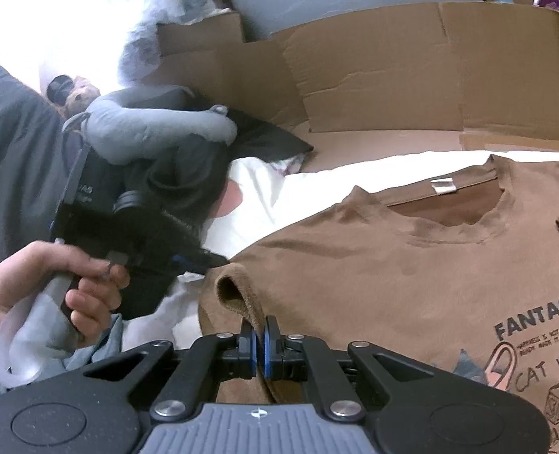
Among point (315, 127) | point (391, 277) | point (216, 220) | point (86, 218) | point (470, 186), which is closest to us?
point (86, 218)

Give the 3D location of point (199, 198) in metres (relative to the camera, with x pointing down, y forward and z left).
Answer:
(-0.035, 0.350, 0.096)

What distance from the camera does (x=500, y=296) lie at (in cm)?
19.8

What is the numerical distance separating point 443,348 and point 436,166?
0.236 m

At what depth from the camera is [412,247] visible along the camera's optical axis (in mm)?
268

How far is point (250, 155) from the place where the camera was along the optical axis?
473 mm

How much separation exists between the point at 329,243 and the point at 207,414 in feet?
0.878

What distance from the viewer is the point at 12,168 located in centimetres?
32.9

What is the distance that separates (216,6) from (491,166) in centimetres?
54.3

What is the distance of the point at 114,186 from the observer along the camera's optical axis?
0.416m

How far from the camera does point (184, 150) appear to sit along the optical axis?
385 mm

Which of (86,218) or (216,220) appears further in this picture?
(216,220)

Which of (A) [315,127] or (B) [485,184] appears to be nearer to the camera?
(B) [485,184]

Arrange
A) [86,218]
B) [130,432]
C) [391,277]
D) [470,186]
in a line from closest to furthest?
[130,432]
[86,218]
[391,277]
[470,186]

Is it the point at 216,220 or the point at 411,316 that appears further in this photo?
the point at 216,220

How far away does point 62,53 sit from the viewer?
1.470ft

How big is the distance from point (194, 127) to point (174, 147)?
46 millimetres

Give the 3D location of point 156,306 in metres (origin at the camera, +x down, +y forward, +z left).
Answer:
(0.097, 0.333, 0.151)

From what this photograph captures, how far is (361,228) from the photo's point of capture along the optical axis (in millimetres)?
310

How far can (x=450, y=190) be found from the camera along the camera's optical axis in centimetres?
29.7

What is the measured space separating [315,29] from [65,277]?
51.5cm

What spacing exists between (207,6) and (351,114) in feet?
1.167

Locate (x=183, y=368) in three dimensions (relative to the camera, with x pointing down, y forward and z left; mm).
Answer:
(37, 69, 25)
